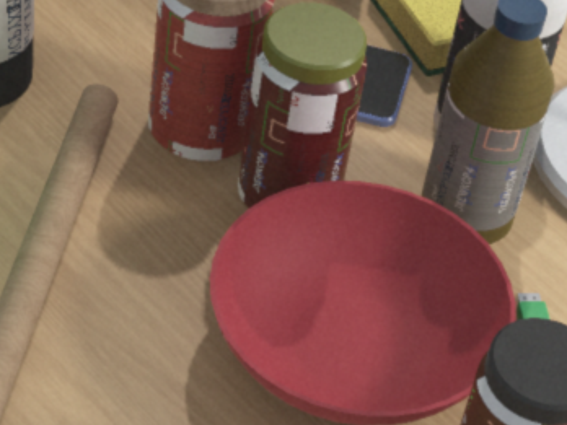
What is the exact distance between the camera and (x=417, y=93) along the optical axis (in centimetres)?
116.6

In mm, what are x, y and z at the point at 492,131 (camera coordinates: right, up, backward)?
(126, 49, -996)

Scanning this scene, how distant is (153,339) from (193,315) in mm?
30

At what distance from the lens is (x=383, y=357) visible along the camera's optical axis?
39.01 inches

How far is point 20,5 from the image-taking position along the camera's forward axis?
3.472 feet

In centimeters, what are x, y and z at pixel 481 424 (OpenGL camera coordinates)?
(9.9, -10.6, -83.0)

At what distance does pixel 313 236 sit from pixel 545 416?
26.3cm

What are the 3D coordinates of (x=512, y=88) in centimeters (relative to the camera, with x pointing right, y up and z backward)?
(13.6, 7.3, -97.8)

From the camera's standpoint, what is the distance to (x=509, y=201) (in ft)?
3.433

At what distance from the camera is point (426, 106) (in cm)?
115.7

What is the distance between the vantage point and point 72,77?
3.726 ft

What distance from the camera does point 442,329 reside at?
3.294 ft

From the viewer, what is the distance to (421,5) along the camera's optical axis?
1.183m

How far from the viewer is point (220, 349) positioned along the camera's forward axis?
98.7 cm
